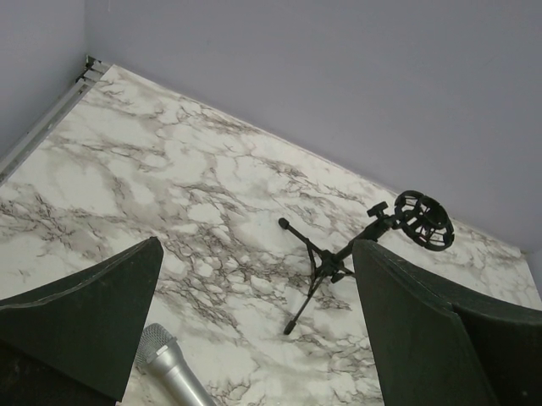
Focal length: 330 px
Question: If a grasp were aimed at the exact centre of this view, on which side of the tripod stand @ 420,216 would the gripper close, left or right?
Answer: left

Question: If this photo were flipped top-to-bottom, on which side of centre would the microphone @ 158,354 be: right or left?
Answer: left

